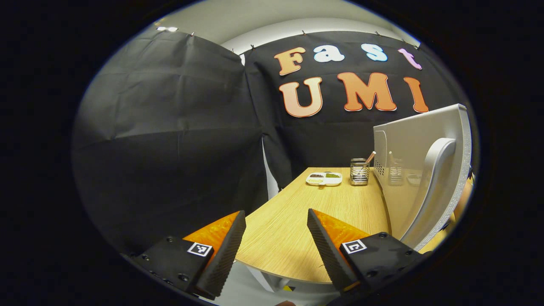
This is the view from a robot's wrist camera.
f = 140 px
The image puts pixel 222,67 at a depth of 78.0 cm.
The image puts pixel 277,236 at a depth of 25.1 cm.
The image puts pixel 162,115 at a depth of 44.1 cm.
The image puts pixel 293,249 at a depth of 20.2 cm.
